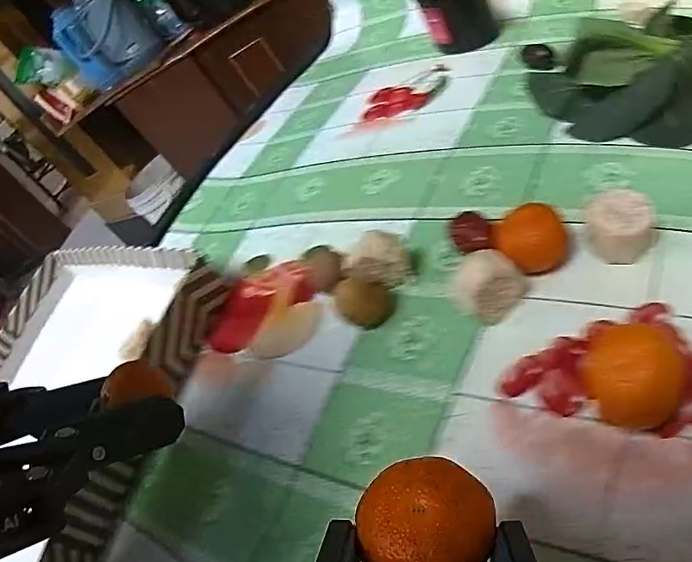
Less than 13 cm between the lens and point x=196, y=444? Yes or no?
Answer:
no
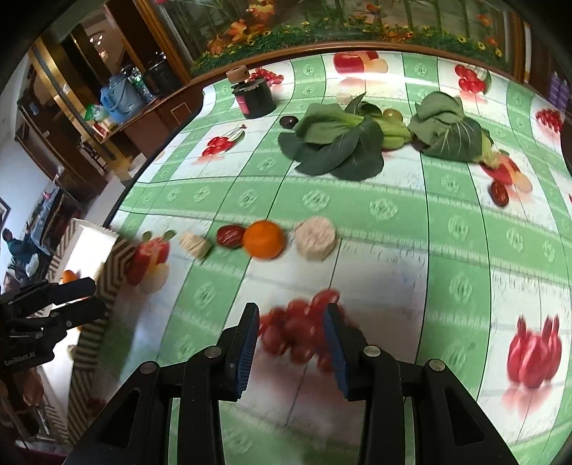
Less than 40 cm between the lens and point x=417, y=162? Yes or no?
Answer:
yes
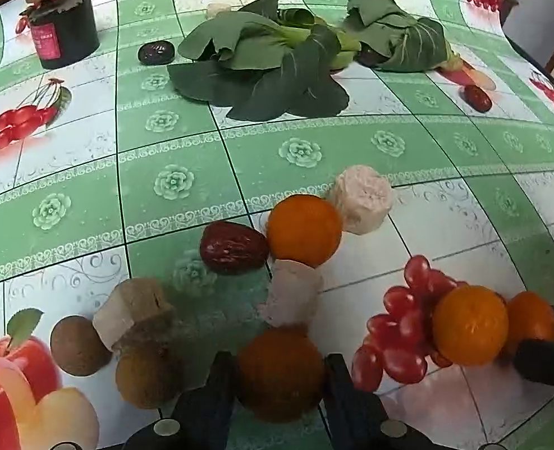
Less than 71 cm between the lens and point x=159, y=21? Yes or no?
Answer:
yes
